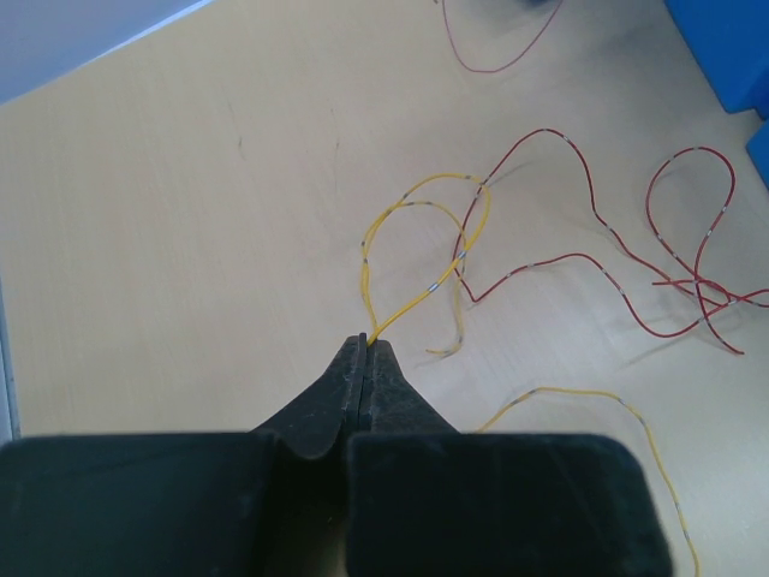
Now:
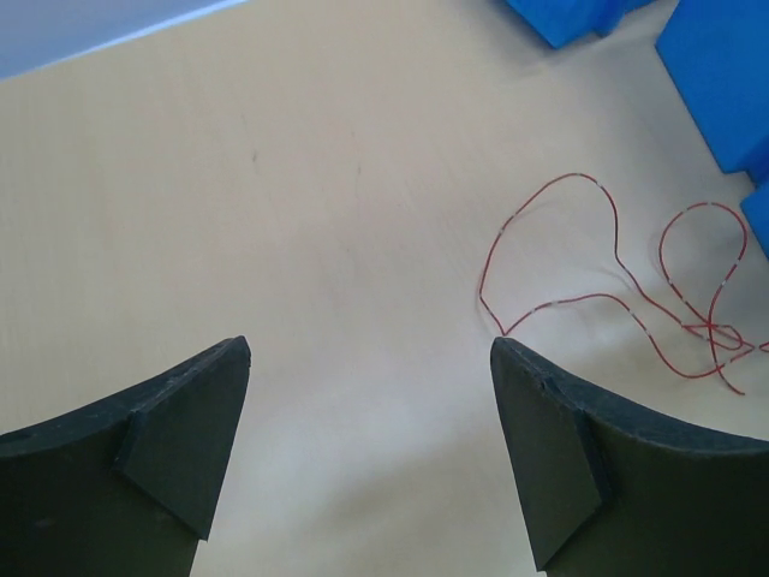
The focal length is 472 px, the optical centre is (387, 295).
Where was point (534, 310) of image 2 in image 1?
[509, 275]
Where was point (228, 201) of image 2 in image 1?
[218, 187]
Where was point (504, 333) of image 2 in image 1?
[474, 301]
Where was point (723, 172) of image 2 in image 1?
[728, 112]
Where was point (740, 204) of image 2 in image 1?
[745, 145]
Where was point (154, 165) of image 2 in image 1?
[153, 158]
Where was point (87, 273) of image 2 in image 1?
[99, 262]
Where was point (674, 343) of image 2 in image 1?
[660, 301]
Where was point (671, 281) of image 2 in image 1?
[659, 235]
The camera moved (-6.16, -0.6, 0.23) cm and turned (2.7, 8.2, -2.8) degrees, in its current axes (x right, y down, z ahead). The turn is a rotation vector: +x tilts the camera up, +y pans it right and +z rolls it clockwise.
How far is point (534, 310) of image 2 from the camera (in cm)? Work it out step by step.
In image 1: (509, 275)
Lens distortion: small
Without the rotation = (509, 275) rotated by (-2.7, -8.2, 2.8) degrees = (439, 302)
Disparity in x = 439 - 534 = -95 px
Pixels from centre = 439 - 387 = 52 px
Depth = (focal length * move right - pixels from centre * move ahead) / disparity = (472 * (-6.16) - 52 * 0.23) / (-95) = (-2907.52 - 11.96) / (-95) = -2919.48 / (-95) = 30.7 cm
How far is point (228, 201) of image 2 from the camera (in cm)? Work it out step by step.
In image 1: (218, 187)
Lens distortion: small
Without the rotation = (218, 187) rotated by (-2.7, -8.2, 2.8) degrees = (145, 194)
Disparity in x = 145 - 228 = -83 px
Pixels from centre = 145 - 387 = -242 px
Depth = (focal length * move right - pixels from centre * move ahead) / disparity = (472 * (-6.16) - (-242) * 0.23) / (-83) = (-2907.52 - (-55.66)) / (-83) = -2851.86 / (-83) = 34.4 cm
